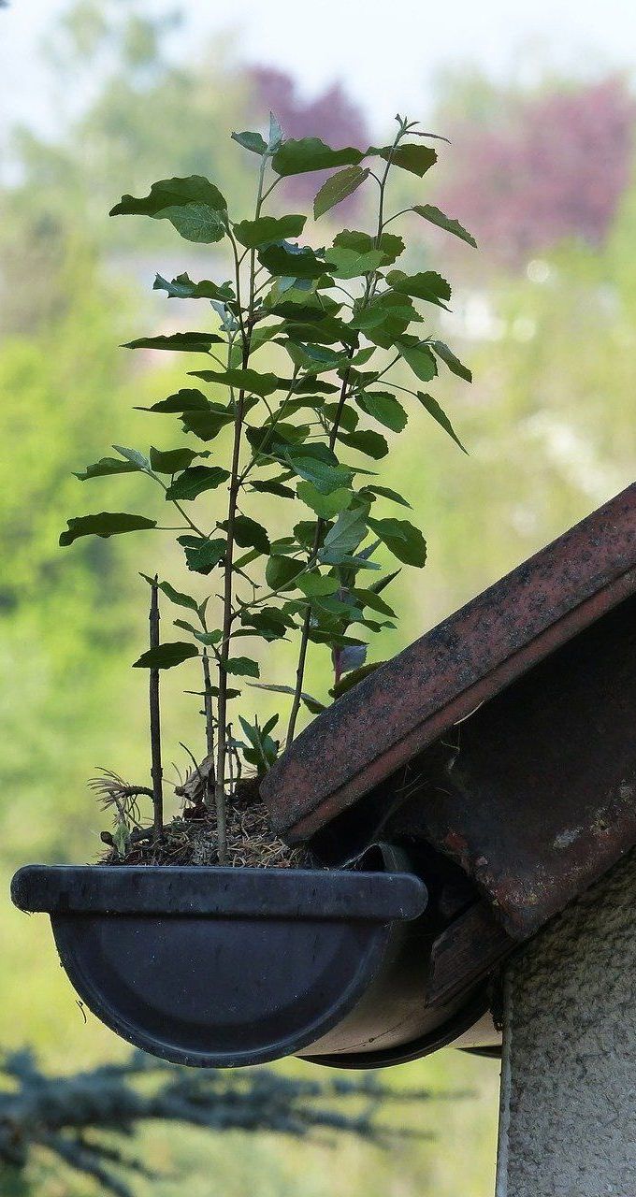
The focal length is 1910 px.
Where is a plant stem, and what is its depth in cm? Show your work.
Pixel: (229, 531)
Edges: (219, 862), (263, 158)
Size in pixels = sqrt((263 - 219)^2 + (862 - 158)^2) = 705 px
Actual size: about 28.3 cm
Depth = focal length * actual size / size in pixels = 1910 * 28.3 / 705 = 76.7 cm
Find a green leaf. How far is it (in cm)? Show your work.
Pixel: (182, 208)
Edges: (121, 197), (226, 214)
Size in pixels = sqrt((226 - 121)^2 + (214 - 197)^2) = 106 px
Actual size: about 4.2 cm
Depth = focal length * actual size / size in pixels = 1910 * 4.2 / 106 = 75.7 cm
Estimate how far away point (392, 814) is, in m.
0.736
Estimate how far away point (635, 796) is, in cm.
73.1
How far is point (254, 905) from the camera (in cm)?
67.8
